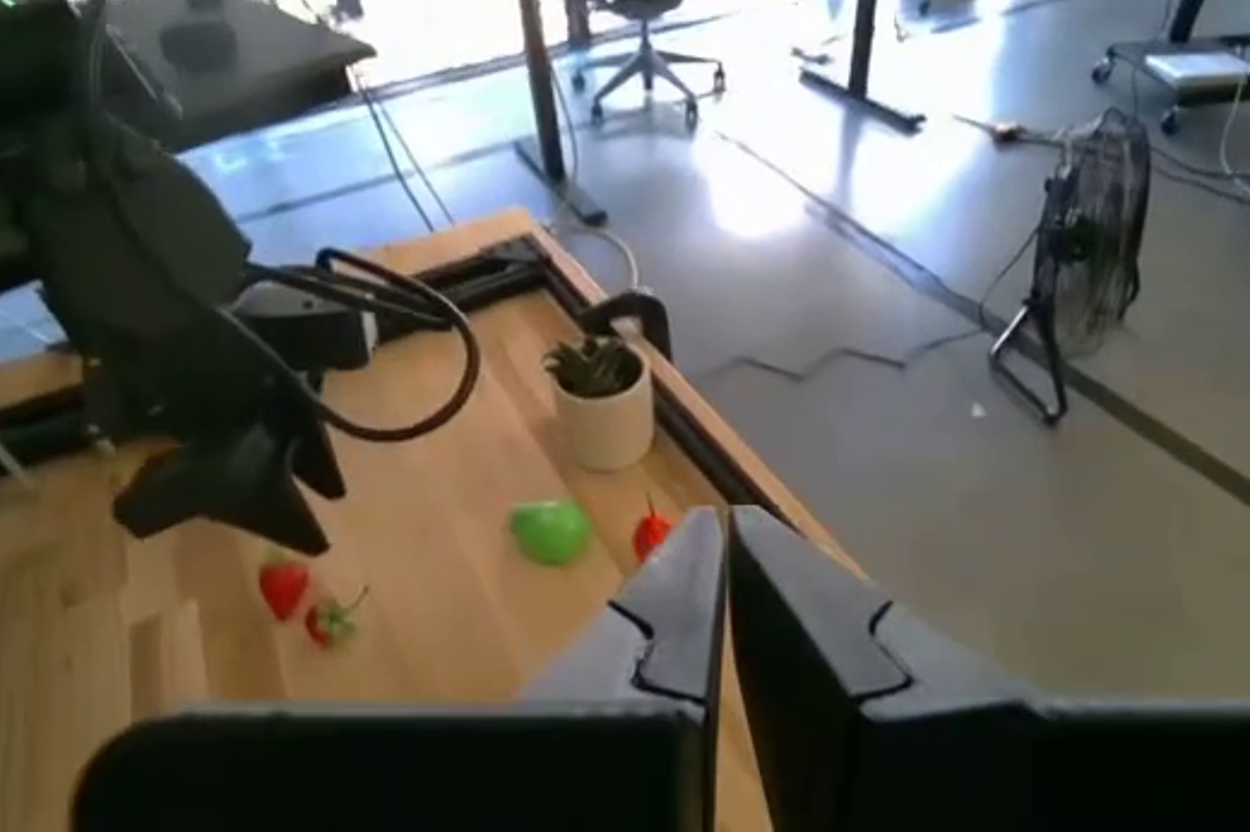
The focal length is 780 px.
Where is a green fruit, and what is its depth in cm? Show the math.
Position in the image: (551, 523)
Endpoints: (513, 532), (590, 532)
Size in the image = 590 - 513 = 77 px
Real size: about 5.6 cm
Depth = focal length * real size / size in the image = 780 * 5.6 / 77 = 56.7 cm
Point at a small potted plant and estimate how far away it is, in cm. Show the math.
Position in the image: (604, 395)
Endpoints: (590, 338), (620, 467)
Size in the image = sqrt((620 - 590)^2 + (467 - 338)^2) = 132 px
Real size: about 10.2 cm
Depth = focal length * real size / size in the image = 780 * 10.2 / 132 = 60.3 cm
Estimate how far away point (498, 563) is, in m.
0.55
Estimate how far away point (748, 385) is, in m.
1.99
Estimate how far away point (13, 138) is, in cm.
29.6
